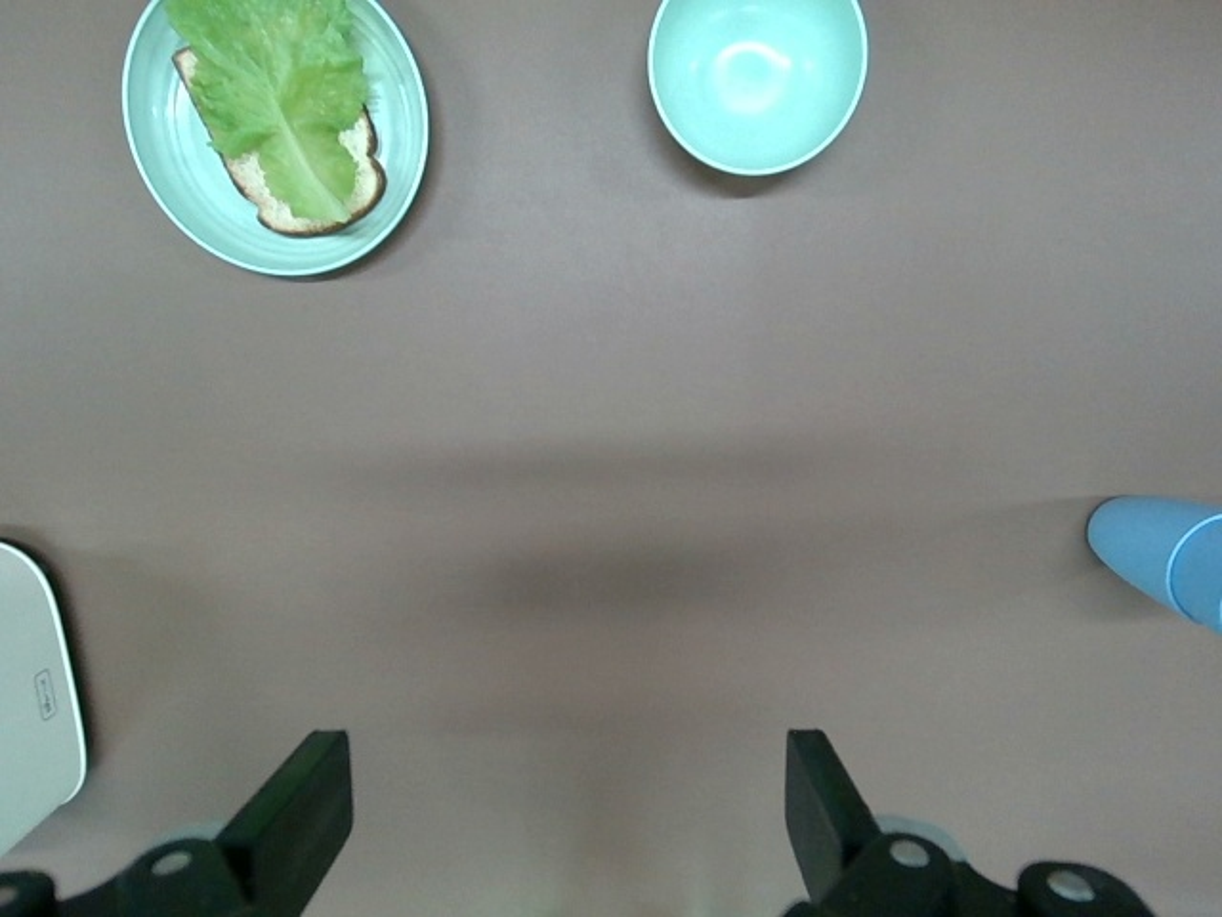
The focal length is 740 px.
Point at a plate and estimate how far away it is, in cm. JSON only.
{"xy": [757, 81], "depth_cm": 49.2}
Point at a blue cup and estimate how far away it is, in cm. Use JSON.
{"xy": [1159, 543], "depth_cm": 48.9}
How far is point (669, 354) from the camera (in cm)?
54.2
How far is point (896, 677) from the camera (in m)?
0.60
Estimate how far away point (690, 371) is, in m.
0.55
